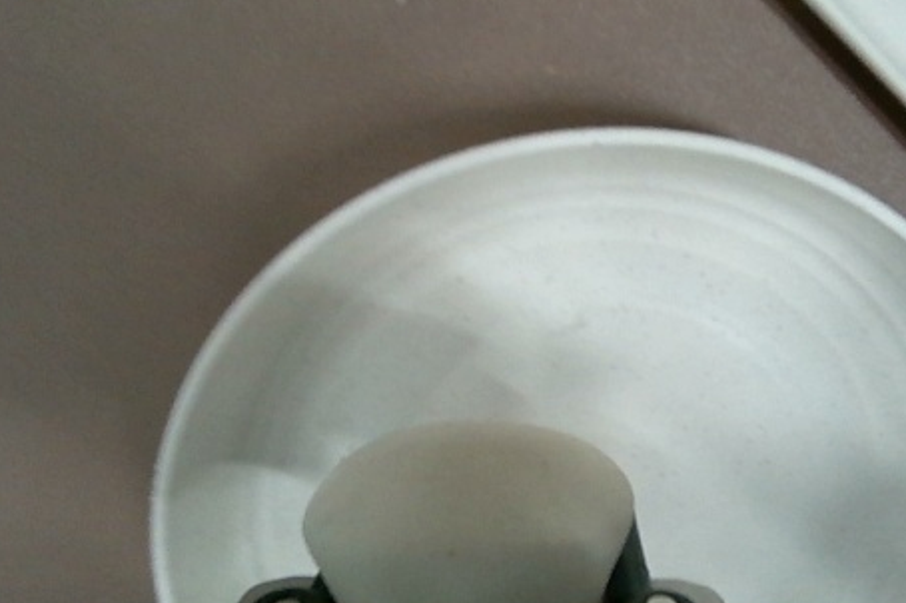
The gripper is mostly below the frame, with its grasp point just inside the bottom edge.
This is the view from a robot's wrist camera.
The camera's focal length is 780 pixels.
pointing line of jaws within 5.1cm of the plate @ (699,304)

Nope

